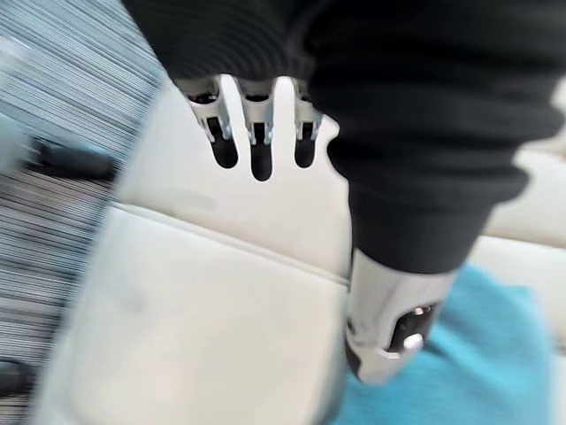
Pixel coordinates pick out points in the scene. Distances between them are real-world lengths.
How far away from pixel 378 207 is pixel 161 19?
0.221ft

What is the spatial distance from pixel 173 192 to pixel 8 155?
401 mm

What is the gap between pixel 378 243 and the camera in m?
0.069

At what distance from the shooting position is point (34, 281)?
45.4cm

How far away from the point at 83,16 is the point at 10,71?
0.532 ft

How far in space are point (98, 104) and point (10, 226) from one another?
0.257 m

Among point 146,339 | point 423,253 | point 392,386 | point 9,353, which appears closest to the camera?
point 423,253

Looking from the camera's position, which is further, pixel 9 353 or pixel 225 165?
pixel 9 353

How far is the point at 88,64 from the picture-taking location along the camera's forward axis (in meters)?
0.492

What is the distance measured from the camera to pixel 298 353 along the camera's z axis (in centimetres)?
26.8

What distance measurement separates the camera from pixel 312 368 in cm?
27.8

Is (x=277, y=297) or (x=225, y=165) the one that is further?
(x=277, y=297)

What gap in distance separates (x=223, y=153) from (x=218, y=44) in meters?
0.085

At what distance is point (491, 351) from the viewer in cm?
26.2

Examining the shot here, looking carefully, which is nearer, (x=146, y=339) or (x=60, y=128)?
(x=146, y=339)

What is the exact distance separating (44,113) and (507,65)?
63.4 centimetres

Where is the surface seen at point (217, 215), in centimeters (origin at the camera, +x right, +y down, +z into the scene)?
(-6.6, -0.4, 24.0)

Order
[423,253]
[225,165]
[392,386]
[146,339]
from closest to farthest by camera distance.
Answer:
[423,253] < [225,165] < [146,339] < [392,386]

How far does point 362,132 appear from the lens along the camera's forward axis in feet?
0.196

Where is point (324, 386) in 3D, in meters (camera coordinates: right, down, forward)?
(0.036, 0.179, 0.287)

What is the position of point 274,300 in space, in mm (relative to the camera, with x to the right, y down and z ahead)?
(-15, 77, 254)

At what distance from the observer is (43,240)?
460 millimetres

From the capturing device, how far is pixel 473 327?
264 mm
